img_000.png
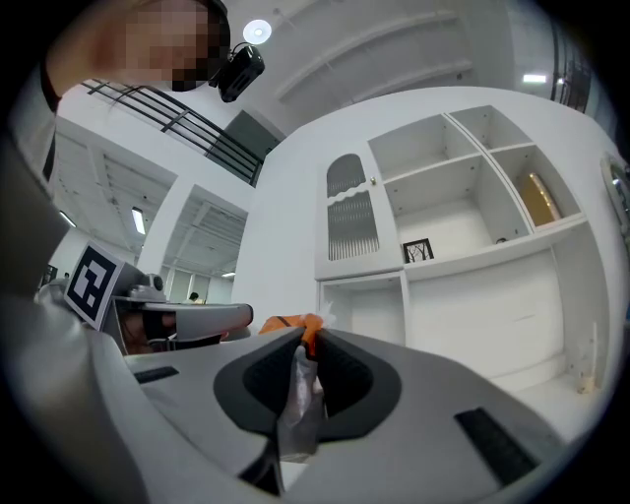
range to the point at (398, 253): 0.39 meters
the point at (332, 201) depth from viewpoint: 0.61 meters
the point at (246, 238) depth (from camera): 1.66 meters
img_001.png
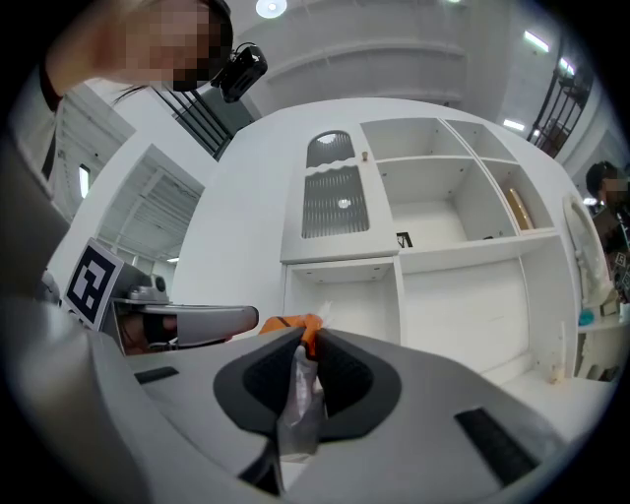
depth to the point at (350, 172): 0.43 meters
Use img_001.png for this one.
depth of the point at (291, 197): 0.47 meters
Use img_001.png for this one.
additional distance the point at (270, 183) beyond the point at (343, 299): 0.43 meters
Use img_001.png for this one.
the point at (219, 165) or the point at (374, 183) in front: The point at (374, 183)
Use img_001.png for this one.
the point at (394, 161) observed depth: 0.42 meters
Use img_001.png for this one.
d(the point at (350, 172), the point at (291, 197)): 0.21 meters
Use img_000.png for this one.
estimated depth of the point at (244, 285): 1.34 meters
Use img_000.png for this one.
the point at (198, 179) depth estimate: 1.37 meters
